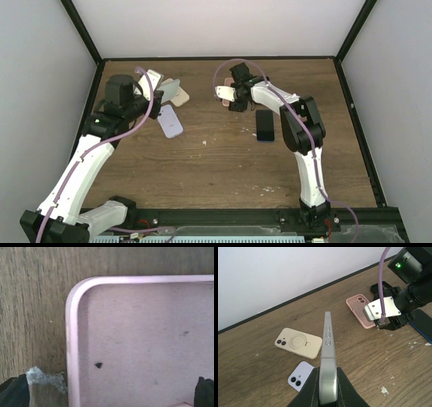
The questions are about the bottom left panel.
1. distance gripper fingertips→the empty pink rounded-rectangle phone case seen at (182, 352) in centimeters?
6.1
